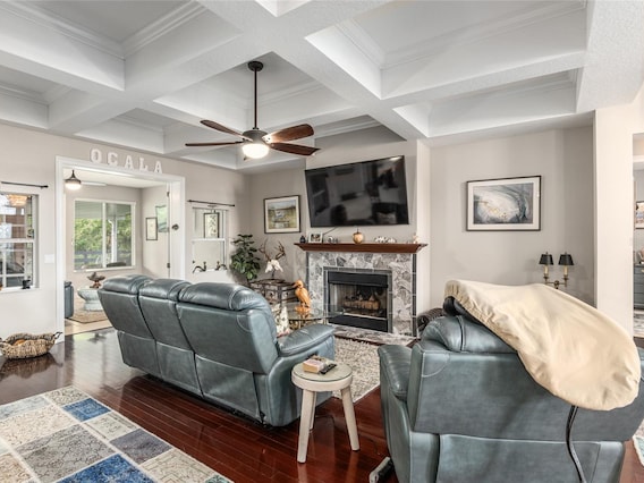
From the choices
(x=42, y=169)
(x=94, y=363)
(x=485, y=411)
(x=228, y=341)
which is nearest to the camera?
(x=485, y=411)

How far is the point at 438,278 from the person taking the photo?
217 inches

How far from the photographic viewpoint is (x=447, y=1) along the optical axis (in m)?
2.86

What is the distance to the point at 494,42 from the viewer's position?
3.19 metres

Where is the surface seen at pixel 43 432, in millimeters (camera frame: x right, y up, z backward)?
(-2017, -1383, -2531)

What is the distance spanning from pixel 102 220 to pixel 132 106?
6325mm

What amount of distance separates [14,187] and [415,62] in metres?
4.97

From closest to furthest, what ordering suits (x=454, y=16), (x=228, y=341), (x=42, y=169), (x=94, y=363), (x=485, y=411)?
(x=485, y=411)
(x=228, y=341)
(x=454, y=16)
(x=94, y=363)
(x=42, y=169)

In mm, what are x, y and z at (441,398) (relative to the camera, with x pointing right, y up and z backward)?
(510, -672, -1568)

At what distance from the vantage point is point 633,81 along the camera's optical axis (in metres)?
3.28

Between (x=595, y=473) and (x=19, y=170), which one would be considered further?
(x=19, y=170)

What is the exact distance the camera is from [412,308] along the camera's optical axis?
5.27 meters

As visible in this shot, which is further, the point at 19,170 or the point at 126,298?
the point at 19,170

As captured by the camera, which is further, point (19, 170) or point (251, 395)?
point (19, 170)

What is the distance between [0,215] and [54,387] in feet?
8.23

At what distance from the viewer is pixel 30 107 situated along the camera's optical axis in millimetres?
4347

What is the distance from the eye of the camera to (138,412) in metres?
2.84

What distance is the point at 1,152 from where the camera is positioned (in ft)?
14.1

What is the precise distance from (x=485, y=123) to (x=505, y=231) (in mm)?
1475

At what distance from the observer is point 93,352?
4339 millimetres

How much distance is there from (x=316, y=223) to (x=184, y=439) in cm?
413

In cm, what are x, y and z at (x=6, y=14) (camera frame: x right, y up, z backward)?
(-244, 175, -268)

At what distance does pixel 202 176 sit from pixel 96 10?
3.99 m
